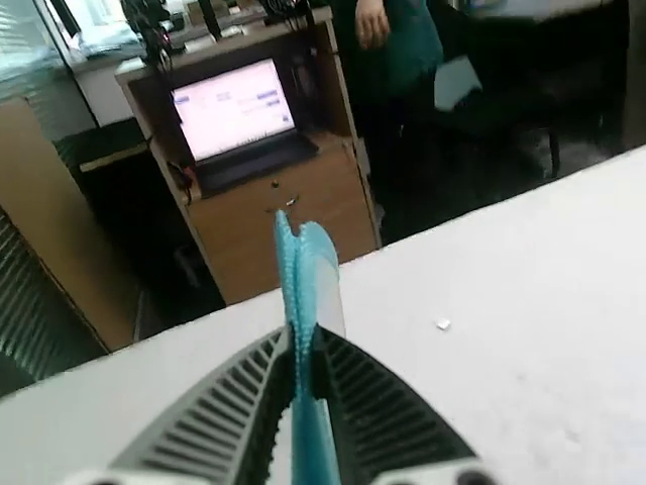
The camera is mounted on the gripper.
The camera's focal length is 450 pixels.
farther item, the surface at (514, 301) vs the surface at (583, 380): the surface at (514, 301)
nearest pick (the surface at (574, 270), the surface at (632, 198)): the surface at (574, 270)
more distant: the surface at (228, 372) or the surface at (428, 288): the surface at (428, 288)
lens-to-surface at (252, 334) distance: 20.4 inches
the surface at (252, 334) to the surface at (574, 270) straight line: 13.6 inches
